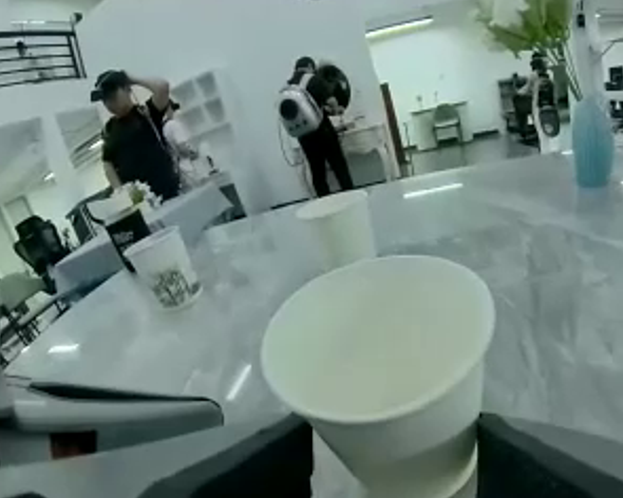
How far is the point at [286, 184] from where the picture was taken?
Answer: 154.2 in
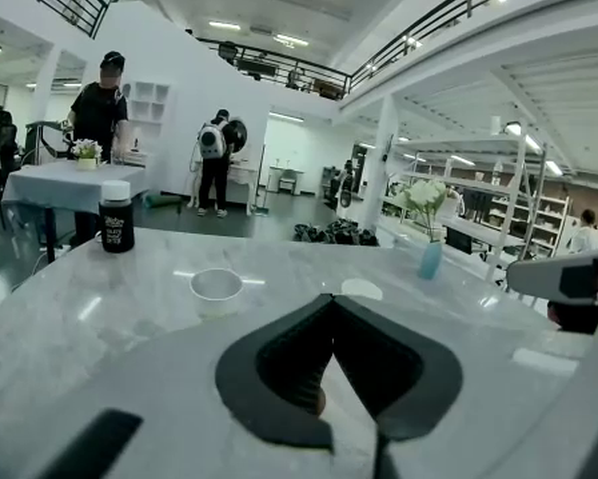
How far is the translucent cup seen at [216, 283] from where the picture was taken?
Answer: 11.9 in
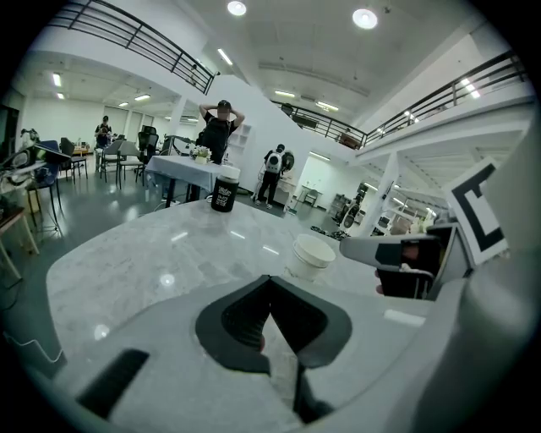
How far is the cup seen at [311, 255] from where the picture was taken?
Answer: 7.2 in
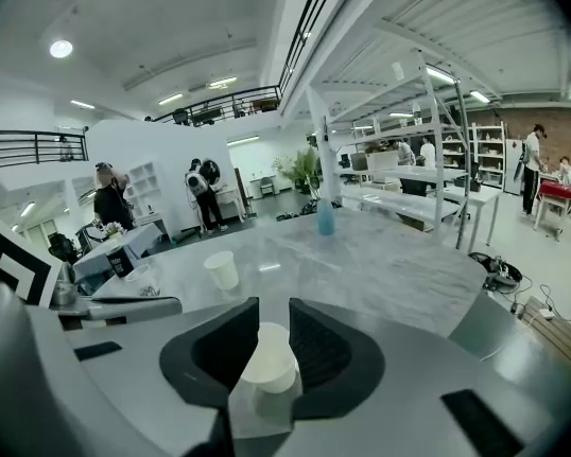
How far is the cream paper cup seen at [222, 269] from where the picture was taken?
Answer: 12.9 in
